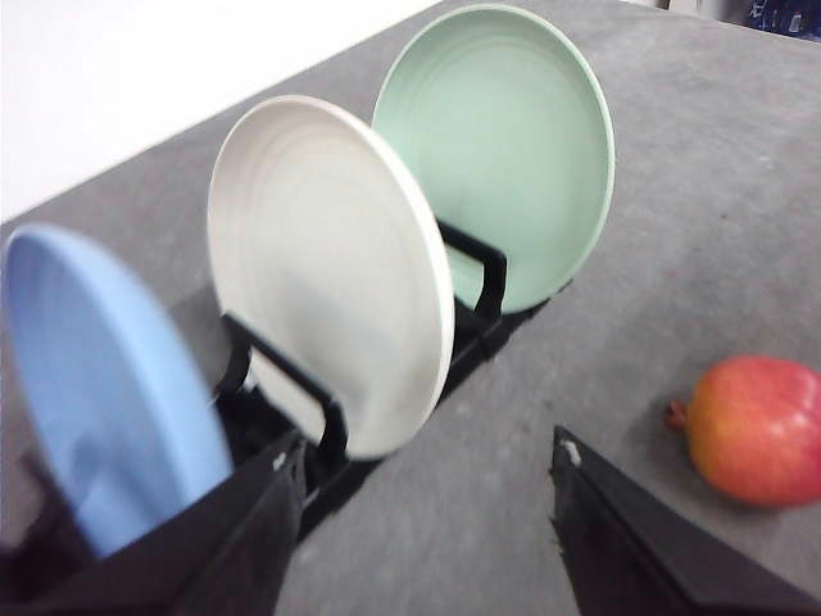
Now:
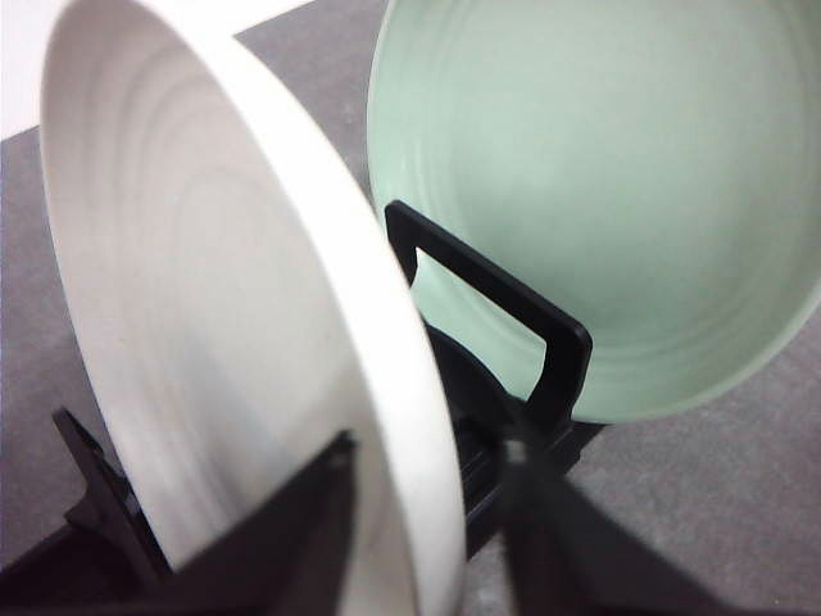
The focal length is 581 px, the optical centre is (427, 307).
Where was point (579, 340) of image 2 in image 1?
[499, 260]
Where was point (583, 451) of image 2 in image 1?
[510, 336]
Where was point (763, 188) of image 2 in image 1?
[579, 175]
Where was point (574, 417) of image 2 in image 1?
[502, 311]
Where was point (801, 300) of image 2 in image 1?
[597, 224]
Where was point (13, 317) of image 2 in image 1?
hidden
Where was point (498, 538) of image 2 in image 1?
[466, 383]
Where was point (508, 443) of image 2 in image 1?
on the gripper
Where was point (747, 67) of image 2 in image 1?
[565, 117]
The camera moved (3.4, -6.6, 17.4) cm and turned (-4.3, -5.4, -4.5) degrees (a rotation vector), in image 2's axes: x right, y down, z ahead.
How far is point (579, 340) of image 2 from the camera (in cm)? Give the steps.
Match in image 1: (499, 260)
Lens distortion: small
Corrected for the turn = (499, 260) rotated by (4.3, 5.4, 4.5) degrees = (562, 223)
Parallax in y = 223 - 340 = -117 px
Pixels from centre = 223 - 307 = -84 px
Depth = (focal length * move down - pixels from centre * move ahead) / parallax = (581 * (-6.6) - (-84) * 17.4) / (-117) = (-3834.6 - (-1461.6)) / (-117) = -2373 / (-117) = 20.3 cm
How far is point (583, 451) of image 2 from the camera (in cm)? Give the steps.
Match in image 1: (510, 336)
Lens distortion: small
Corrected for the turn = (510, 336) rotated by (4.3, 5.4, 4.5) degrees = (566, 301)
Parallax in y = 301 - 451 = -150 px
Pixels from centre = 301 - 307 = -6 px
Depth = (focal length * move down - pixels from centre * move ahead) / parallax = (581 * (-6.6) - (-6) * 17.4) / (-150) = (-3834.6 - (-104.4)) / (-150) = -3730.2 / (-150) = 24.9 cm
